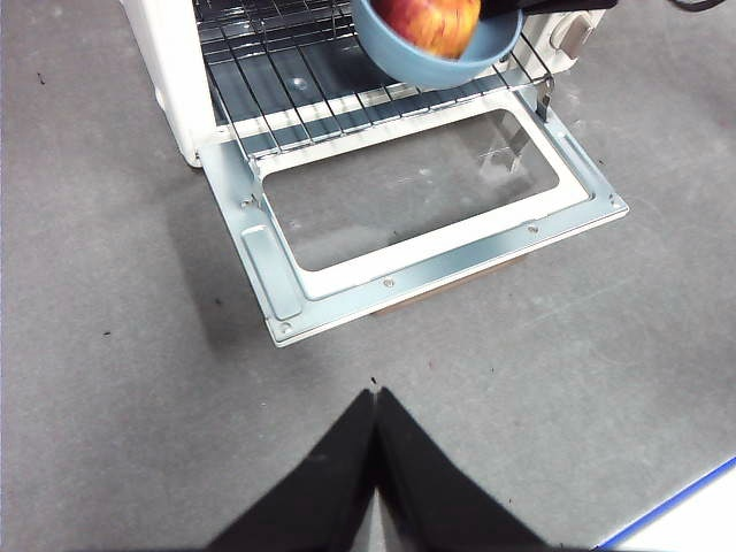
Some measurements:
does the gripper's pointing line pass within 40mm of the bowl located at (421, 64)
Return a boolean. False
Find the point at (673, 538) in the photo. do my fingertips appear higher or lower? Higher
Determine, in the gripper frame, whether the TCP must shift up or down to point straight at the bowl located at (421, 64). up
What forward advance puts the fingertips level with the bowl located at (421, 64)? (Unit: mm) 262
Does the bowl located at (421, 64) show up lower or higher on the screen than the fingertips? Higher
